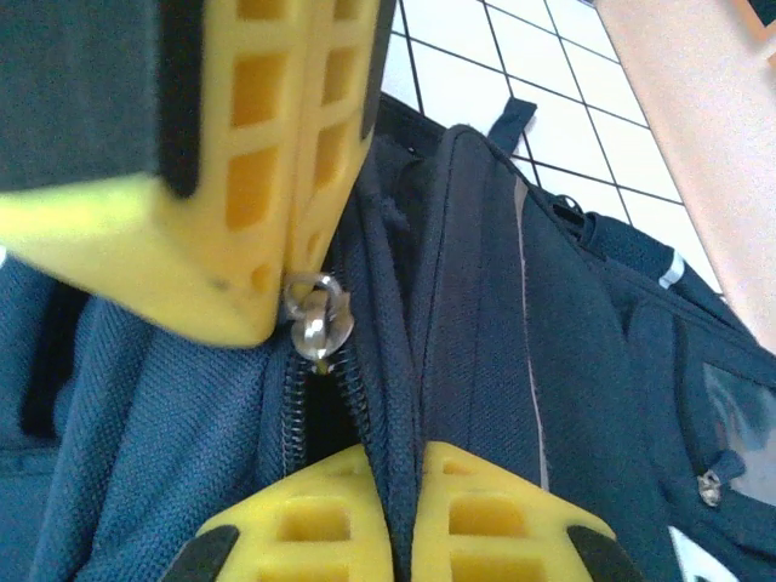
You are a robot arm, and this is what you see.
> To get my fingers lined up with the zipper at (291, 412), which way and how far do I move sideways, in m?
0.018 metres left
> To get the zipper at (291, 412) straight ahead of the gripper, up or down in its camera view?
Up
